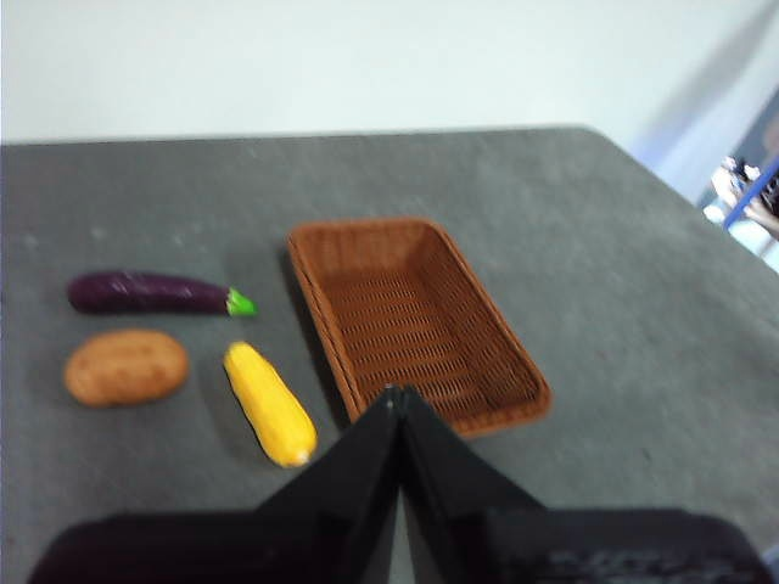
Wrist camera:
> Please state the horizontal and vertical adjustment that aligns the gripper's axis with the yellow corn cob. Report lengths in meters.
left by 0.092 m, down by 0.190 m
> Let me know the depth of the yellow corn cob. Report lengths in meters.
0.448 m
